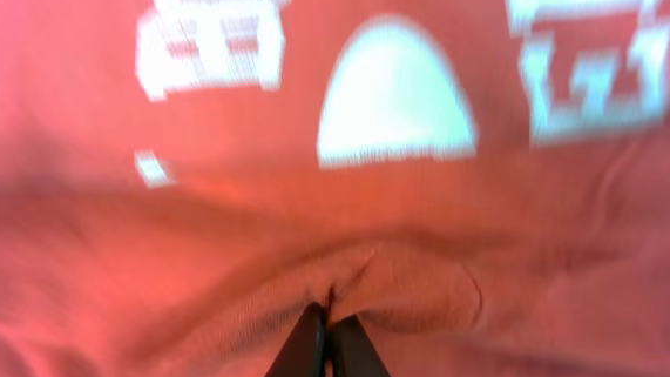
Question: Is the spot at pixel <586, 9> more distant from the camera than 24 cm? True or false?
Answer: False

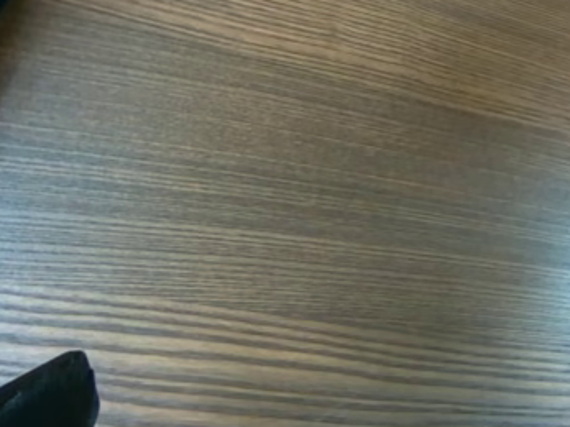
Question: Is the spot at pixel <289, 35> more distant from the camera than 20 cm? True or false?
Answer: True

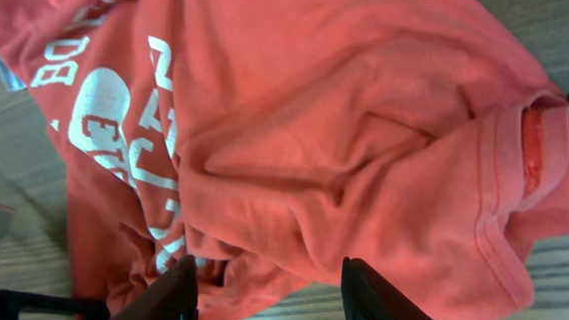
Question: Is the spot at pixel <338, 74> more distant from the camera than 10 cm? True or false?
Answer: True

